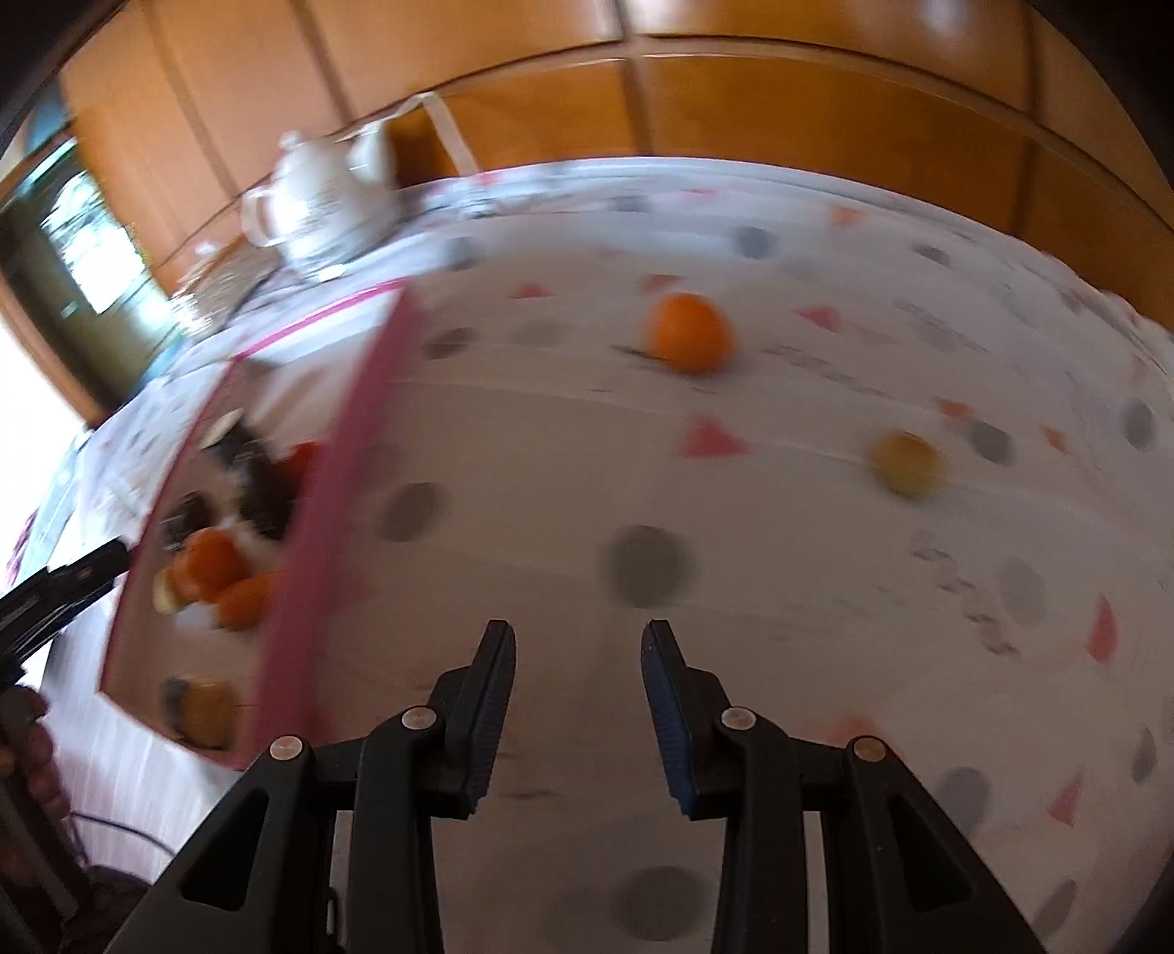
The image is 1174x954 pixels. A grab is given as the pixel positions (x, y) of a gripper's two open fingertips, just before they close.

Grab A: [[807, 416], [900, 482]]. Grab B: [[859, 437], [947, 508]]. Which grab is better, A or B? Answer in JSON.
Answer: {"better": "B", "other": "finger_hits_object"}

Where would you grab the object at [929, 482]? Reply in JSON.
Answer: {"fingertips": [[844, 455], [959, 490]]}

